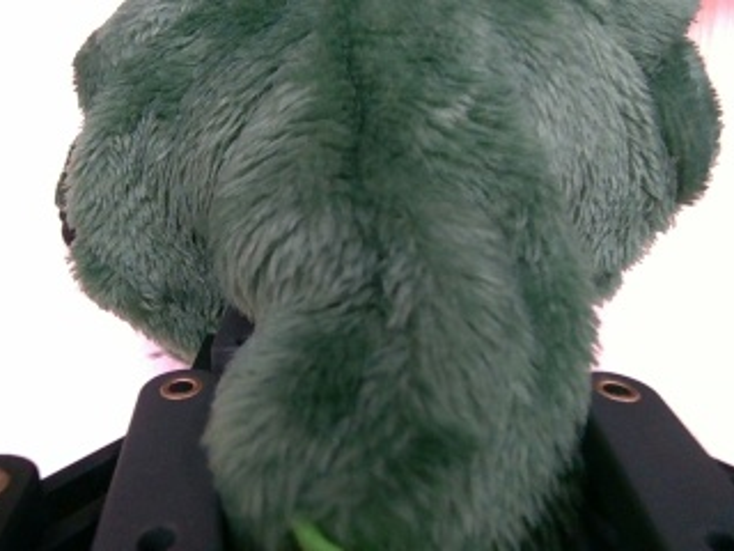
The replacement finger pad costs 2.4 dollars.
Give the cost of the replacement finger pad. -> 2.4 dollars
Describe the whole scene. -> A furry dark green plush toy fills most of the view, seen very close up. Black gripper parts with copper-coloured ringed holes are on either side of its lower part. The background is bright white with faint hints of pink.
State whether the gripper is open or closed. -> open, with its jaws apart
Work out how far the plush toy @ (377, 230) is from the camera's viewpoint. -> I'd estimate 68 millimetres.
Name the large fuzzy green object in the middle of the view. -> a plush toy
